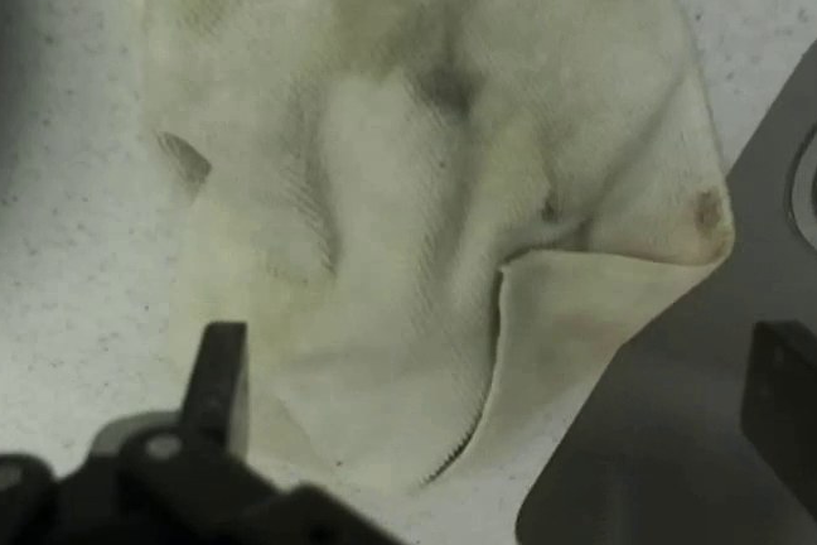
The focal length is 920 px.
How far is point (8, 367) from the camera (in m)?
0.305
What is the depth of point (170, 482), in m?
0.109
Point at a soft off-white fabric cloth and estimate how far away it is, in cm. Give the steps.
Location: (430, 107)
Edge pixels: (162, 147), (704, 94)
Span in pixels = sqrt((704 - 162)^2 + (147 - 94)^2) = 545 px
Real span: about 15.0 cm
Distance = focal length * real span / span in pixels = 920 * 15.0 / 545 = 25.3 cm
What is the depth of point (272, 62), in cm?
22.5
